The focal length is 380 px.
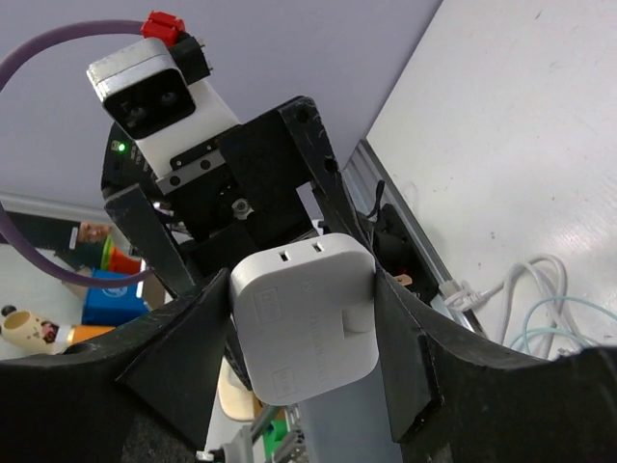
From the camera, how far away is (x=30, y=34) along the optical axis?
551mm

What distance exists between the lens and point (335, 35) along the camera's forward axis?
65.4 centimetres

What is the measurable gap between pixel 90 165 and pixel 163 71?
0.634 meters

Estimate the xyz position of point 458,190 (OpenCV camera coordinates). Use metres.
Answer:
(0.205, -0.056, 0.544)

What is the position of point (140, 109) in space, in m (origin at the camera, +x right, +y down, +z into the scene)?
(-0.093, -0.063, 0.199)

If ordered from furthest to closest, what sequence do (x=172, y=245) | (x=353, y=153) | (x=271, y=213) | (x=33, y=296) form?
(x=33, y=296) → (x=353, y=153) → (x=271, y=213) → (x=172, y=245)

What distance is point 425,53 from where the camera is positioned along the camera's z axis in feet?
2.197

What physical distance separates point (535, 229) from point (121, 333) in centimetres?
45.2

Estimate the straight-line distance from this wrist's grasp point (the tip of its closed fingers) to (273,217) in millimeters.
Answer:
108

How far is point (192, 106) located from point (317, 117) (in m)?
0.072

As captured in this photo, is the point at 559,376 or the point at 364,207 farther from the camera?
the point at 364,207

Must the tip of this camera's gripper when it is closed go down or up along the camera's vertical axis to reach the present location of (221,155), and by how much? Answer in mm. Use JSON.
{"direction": "up", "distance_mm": 62}

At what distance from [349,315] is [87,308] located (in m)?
2.669

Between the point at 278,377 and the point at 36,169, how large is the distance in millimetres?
766

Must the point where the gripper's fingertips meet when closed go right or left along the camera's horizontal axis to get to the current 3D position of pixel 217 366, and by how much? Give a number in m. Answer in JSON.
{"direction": "left", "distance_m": 0.026}

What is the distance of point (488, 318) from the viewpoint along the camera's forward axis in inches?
18.20

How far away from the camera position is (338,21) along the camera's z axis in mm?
641

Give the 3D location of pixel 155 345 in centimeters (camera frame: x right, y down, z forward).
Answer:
(-3.3, 2.4, 7.7)

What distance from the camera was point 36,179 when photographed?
0.707 m

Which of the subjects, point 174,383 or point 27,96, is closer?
point 174,383

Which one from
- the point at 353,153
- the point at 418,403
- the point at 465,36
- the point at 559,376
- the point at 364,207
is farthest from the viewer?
the point at 353,153

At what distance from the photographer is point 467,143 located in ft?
1.786

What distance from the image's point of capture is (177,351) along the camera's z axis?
0.088 meters

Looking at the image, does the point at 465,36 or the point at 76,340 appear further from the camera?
the point at 76,340

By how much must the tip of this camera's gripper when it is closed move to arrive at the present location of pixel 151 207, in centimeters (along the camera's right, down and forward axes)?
(-8.4, -3.0, 5.5)

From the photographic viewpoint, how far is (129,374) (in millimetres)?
66

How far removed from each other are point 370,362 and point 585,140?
1.263 ft
